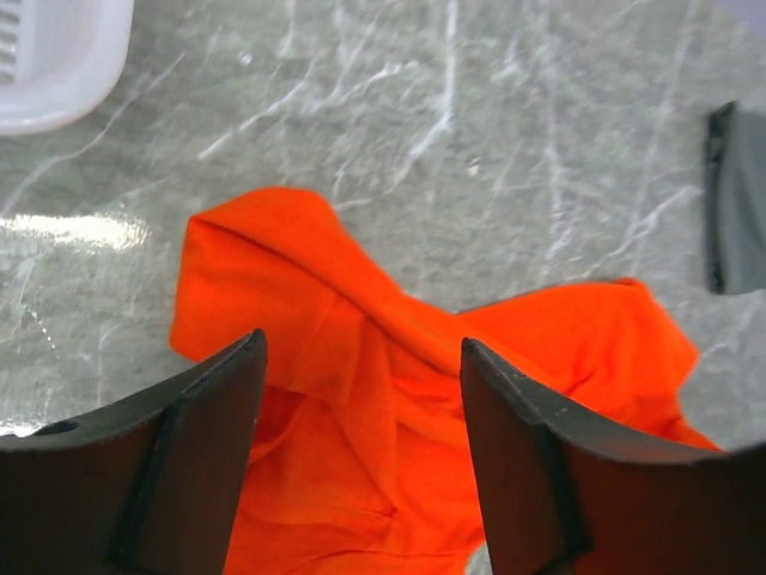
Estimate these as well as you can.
If we only count the gripper's forward direction, how far is the orange cloth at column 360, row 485 from the fingertips? [cm]
1 cm
